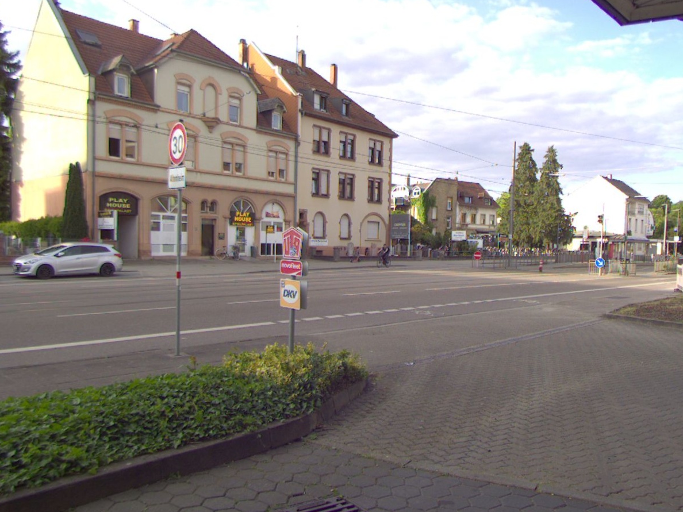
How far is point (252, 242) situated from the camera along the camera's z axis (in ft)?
137

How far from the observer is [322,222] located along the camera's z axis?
156ft

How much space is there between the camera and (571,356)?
851cm

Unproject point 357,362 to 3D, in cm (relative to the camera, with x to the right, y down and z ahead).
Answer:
(25, 149, 820)

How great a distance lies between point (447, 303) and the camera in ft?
53.4

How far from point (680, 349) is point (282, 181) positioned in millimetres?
37409

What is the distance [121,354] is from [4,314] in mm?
5325

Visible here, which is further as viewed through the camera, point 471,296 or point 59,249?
point 59,249

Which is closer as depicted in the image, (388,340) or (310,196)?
(388,340)

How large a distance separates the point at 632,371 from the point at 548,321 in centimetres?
526

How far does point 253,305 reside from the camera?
14.5 metres

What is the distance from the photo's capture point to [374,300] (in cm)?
1637

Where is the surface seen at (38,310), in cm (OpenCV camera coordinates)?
(-670, 116, 1282)

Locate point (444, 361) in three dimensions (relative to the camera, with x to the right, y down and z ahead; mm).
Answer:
(1546, 1518, 8384)

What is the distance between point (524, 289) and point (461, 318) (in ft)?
30.2

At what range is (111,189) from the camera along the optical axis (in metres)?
34.8

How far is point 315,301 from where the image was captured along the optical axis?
15.7m

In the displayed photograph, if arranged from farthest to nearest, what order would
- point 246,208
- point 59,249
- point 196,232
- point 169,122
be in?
point 246,208 → point 196,232 → point 59,249 → point 169,122

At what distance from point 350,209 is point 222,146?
13902 millimetres

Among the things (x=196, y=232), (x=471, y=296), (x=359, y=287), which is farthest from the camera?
(x=196, y=232)

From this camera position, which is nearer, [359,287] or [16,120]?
[359,287]

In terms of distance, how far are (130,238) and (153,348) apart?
2962 centimetres

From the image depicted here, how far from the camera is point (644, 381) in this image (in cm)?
673
